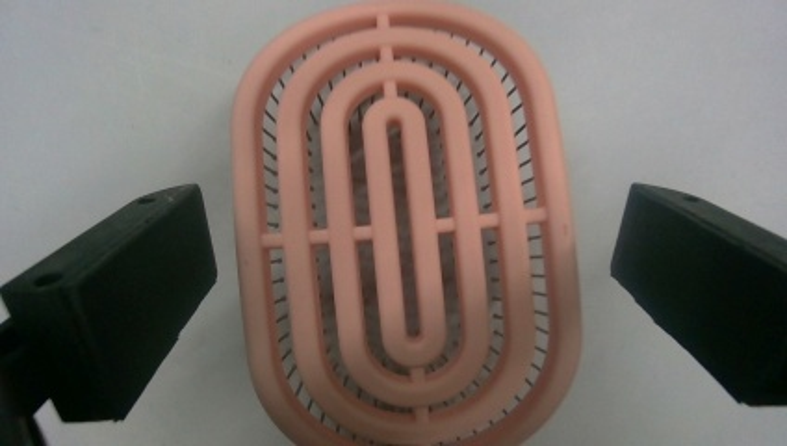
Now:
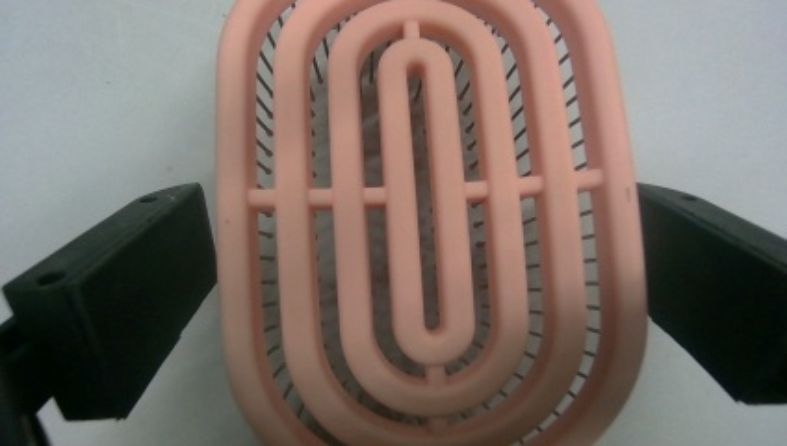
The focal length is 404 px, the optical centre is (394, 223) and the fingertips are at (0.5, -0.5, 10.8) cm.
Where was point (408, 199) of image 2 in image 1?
[390, 234]
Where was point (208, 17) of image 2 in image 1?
[215, 63]
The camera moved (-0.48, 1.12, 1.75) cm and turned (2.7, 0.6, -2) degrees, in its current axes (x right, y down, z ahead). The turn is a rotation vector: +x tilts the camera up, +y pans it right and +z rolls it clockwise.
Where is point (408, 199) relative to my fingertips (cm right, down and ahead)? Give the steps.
Same point in image 1: (390, 234)
Lens distortion: small
Without the rotation = (390, 234) rotated by (-2.7, -0.6, 2) degrees = (385, 253)
Shift in y = 253 − 199 = 54 px
Pixels from centre = 253 − 223 = 30 px
Depth = (focal length × move down − pixels from centre × move ahead) / shift = (404 × 1.12 − 30 × 1.75) / 54 = (452.48 − 52.5) / 54 = 399.98 / 54 = 7.4 cm
Right of the camera = (x − centre x) × depth / focal length = (408 − 394) × 7.4 / 404 = 0.3 cm
Down from the camera = (y − centre y) × depth / focal length = (199 − 223) × 7.4 / 404 = -0.4 cm
From the fingertips = (right, down, depth) − fingertips = (0.3, -0.4, 7.4) − (0.5, -0.5, 10.8) = (-0.2, 0.1, -3.4) cm
Between the fingers? maybe
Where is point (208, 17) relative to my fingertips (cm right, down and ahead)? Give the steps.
Same point in image 1: (215, 63)
Lens distortion: small
Without the rotation = (215, 63) rotated by (-2.7, -0.6, 2) degrees = (218, 78)
Shift in y = 78 − 17 = 61 px
Pixels from centre = 78 − 223 = -145 px
Depth = (focal length × move down − pixels from centre × move ahead) / shift = (404 × 1.12 − (-145) × 1.75) / 61 = (452.48 − (-253.75)) / 61 = 706.23 / 61 = 11.6 cm
Right of the camera = (x − centre x) × depth / focal length = (208 − 394) × 11.6 / 404 = -5.3 cm
Down from the camera = (y − centre y) × depth / focal length = (17 − 223) × 11.6 / 404 = -5.9 cm
From the fingertips = (right, down, depth) − fingertips = (-5.3, -5.9, 11.6) − (0.5, -0.5, 10.8) = (-5.8, -5.4, 0.8) cm
Between the fingers? no
